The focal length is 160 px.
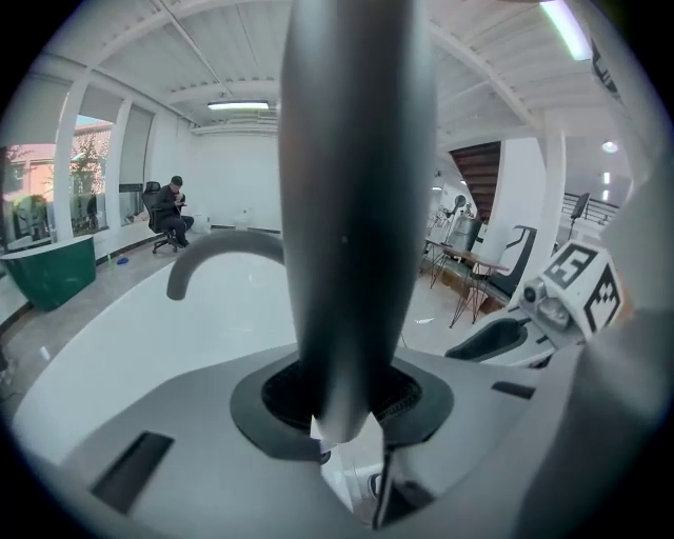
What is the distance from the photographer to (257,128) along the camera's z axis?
2.612 meters

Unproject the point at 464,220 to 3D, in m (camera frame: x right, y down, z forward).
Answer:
(2.913, -1.030, 3.000)

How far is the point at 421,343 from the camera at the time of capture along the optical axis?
1.207 meters

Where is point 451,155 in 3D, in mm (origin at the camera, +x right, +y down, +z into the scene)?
(2509, -2441, 2644)

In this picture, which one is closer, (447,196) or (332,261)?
(332,261)

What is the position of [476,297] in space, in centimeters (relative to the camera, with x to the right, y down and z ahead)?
(183.4, 42.4, 168.7)

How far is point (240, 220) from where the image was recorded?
3.099 metres

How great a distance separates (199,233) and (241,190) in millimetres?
1434

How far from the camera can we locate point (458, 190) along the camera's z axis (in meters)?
4.130

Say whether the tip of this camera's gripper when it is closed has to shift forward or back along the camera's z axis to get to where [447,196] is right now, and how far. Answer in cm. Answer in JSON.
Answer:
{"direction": "forward", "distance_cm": 397.5}

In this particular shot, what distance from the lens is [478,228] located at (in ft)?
8.830

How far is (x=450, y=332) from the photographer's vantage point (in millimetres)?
1348

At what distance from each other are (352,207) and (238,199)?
14.584ft

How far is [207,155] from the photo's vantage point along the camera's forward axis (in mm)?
2752

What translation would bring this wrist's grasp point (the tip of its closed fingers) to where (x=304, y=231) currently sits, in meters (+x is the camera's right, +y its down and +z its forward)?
(-0.020, -0.066, -0.054)

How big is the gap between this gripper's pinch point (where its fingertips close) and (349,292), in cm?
7.0

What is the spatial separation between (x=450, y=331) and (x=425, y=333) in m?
0.317

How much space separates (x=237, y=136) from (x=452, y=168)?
18.214 ft

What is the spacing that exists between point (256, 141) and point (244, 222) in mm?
2015

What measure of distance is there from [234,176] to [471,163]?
5397mm

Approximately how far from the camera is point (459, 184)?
4.061 metres

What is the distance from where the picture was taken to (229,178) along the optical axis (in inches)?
123.45

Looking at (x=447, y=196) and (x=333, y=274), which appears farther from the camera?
(x=447, y=196)

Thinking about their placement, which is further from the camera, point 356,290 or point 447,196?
point 447,196
